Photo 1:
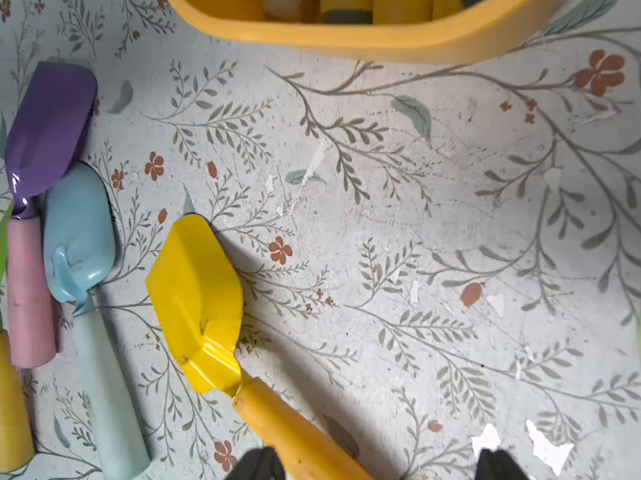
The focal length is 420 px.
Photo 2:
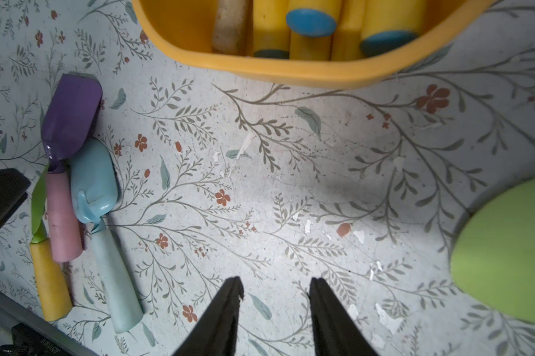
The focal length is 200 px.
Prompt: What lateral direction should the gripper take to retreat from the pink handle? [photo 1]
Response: right

